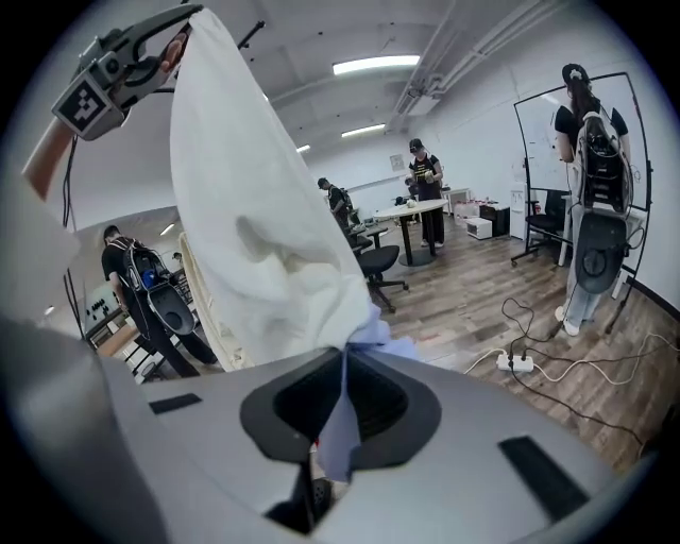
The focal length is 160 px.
[request] How far into the scene is the spot at pixel (390,271), counting from the camera (meters)? Tell me briefly.
[reply] The depth is 2.15 m.
[request] How far into the scene is the spot at pixel (402,128), counting from the camera (meters)? Tell me briefly.
[reply] The depth is 4.16 m.
[request] How far into the scene is the spot at pixel (323,136), counting from the camera (meters)? Tell me briefly.
[reply] The depth is 4.12 m.
[request] How far into the scene is the spot at pixel (481,270), counting from the camera (meters)? Tell me briefly.
[reply] The depth is 1.49 m.
[request] How far into the scene is the spot at pixel (386,174), counting from the camera (meters)? Tell me briefly.
[reply] The depth is 4.97 m.
[request] How far into the scene is the spot at pixel (383,191), counting from the camera (meters)? Tell me briefly.
[reply] The depth is 5.24 m.
[request] Could you work out the distance between the spot at pixel (386,174) and the spot at pixel (323,136) (meters)? Tell me briefly.
[reply] I get 2.39 m.
